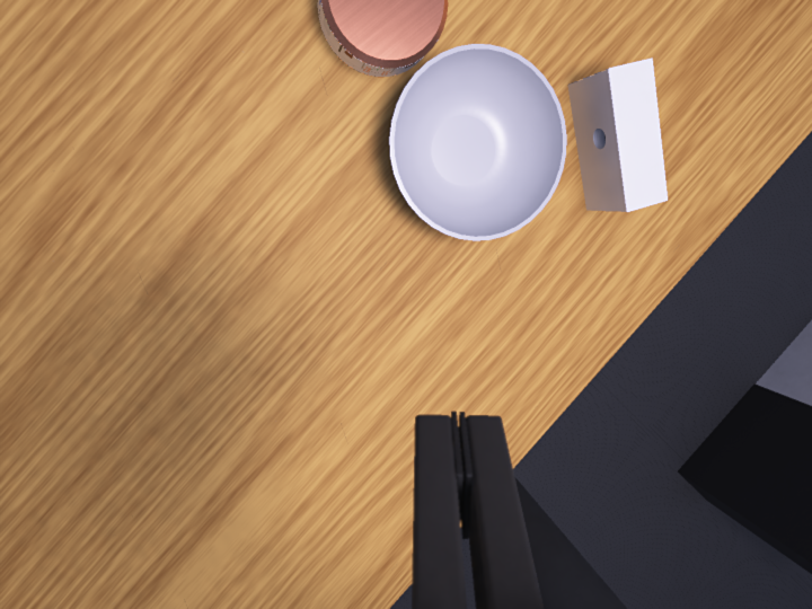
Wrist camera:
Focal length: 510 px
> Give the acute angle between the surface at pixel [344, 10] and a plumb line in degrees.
90
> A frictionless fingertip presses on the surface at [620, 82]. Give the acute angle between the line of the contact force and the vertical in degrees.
0
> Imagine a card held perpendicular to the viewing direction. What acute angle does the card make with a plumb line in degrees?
72
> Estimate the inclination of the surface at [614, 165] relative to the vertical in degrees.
0
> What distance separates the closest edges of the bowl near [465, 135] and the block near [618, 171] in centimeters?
3.2
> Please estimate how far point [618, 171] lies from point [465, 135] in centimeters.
11.7
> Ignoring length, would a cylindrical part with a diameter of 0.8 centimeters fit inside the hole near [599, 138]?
Yes
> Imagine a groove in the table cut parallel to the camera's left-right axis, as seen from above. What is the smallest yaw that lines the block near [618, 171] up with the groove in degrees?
76
